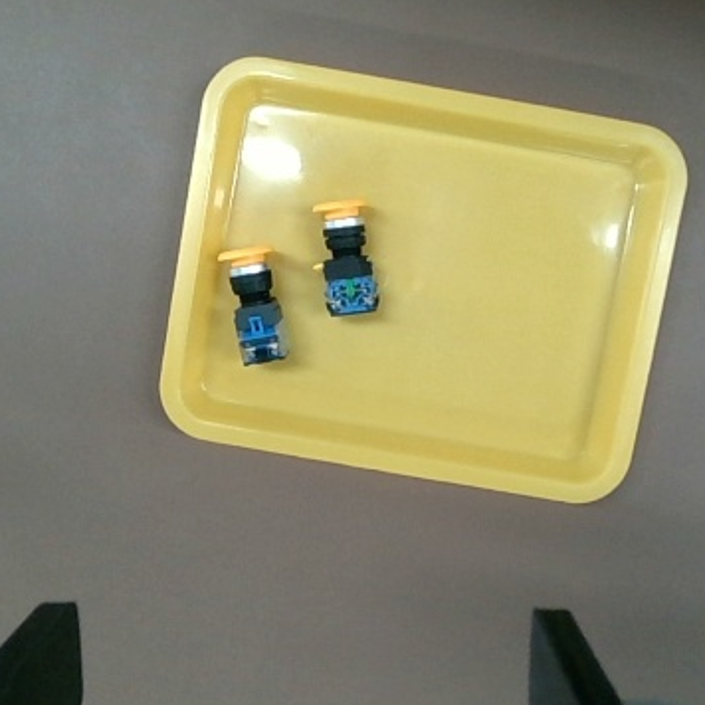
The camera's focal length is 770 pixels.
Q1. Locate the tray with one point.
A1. (519, 363)

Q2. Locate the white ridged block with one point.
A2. Not visible

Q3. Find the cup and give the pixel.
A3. No cup in this image

